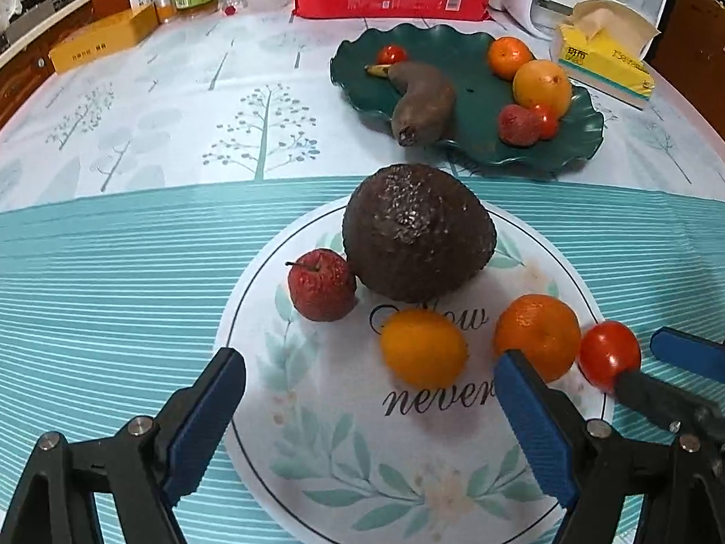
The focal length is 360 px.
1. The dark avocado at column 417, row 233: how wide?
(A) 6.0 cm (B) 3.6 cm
A
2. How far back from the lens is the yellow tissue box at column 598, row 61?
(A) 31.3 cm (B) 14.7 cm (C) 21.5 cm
A
